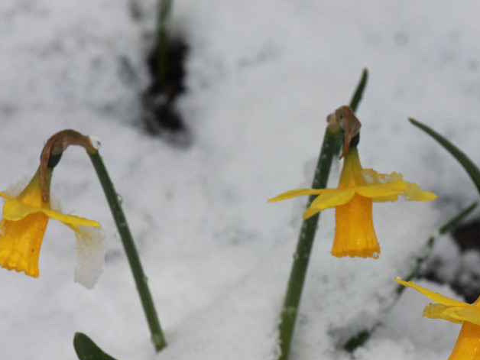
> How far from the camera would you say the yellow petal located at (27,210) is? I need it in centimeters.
32.5 cm
